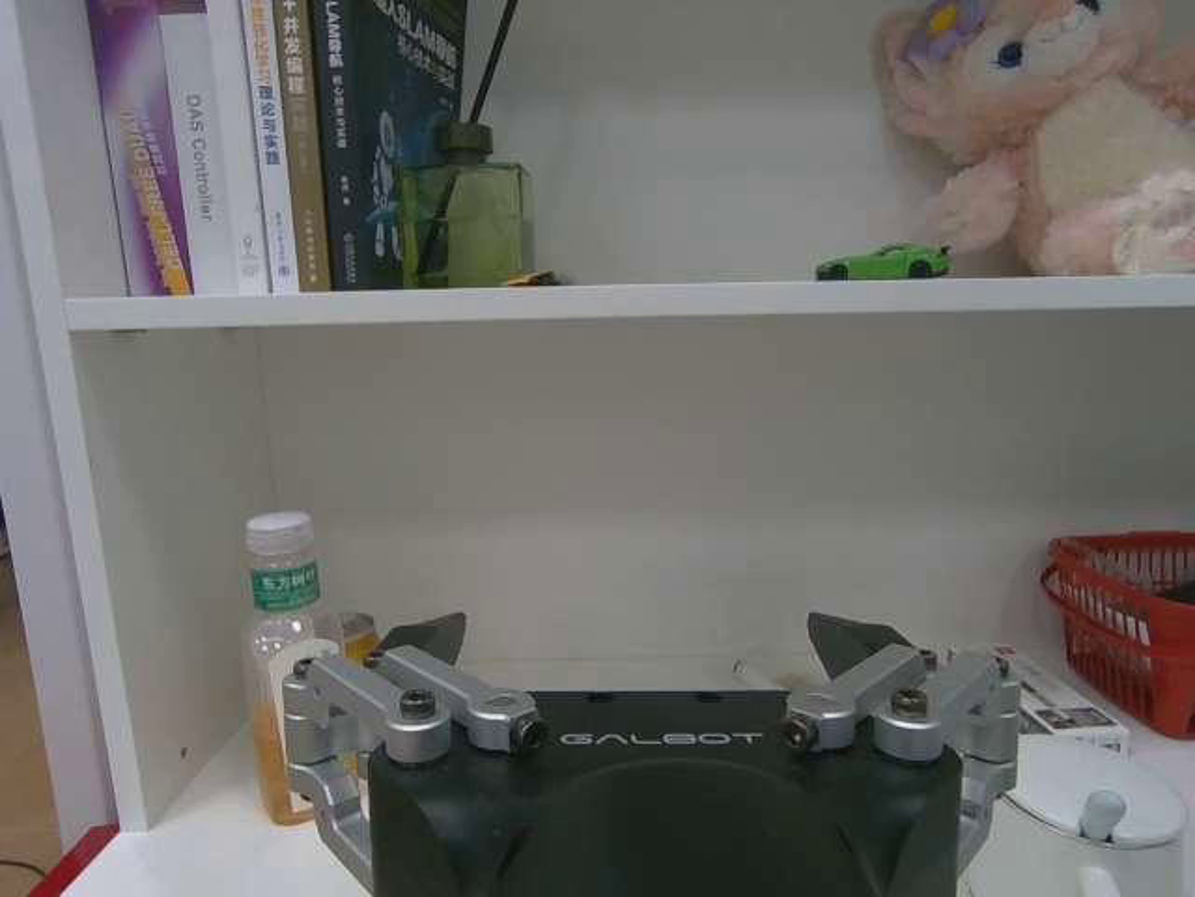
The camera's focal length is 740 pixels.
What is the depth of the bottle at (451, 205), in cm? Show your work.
True size ≈ 8.9 cm
Opposite edges: (403, 207), (528, 203)
Size in pixels = √((528 − 403)² + (207 − 203)²) = 125 px
Distance from the camera = focal length × true size ÷ size in pixels = 740 × 8.9 ÷ 125 = 52.7 cm
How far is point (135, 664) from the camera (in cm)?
47.3
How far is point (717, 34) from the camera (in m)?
0.611
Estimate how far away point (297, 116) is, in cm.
44.6
